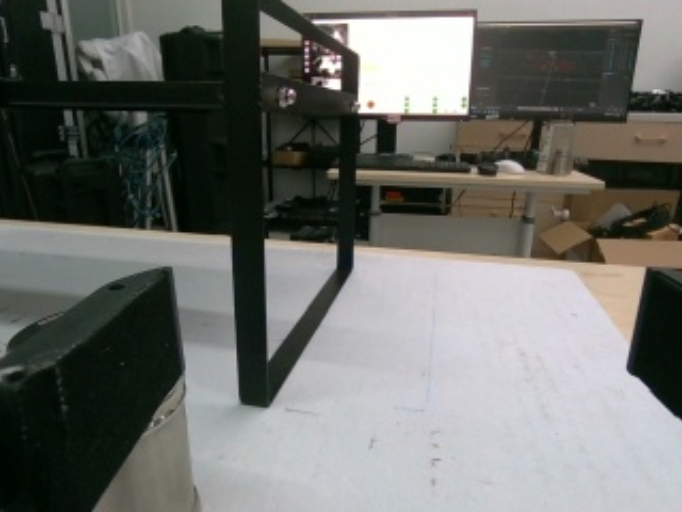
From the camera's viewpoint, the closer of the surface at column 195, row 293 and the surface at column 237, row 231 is the surface at column 237, row 231.
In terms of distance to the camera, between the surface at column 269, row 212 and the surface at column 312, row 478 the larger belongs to the surface at column 269, row 212.
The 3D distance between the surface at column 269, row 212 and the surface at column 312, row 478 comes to 312.2 cm.
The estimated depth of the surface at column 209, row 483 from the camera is 17.9 cm.
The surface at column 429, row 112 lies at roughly 161.1 cm from the camera.
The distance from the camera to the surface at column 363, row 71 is 162.8 cm.
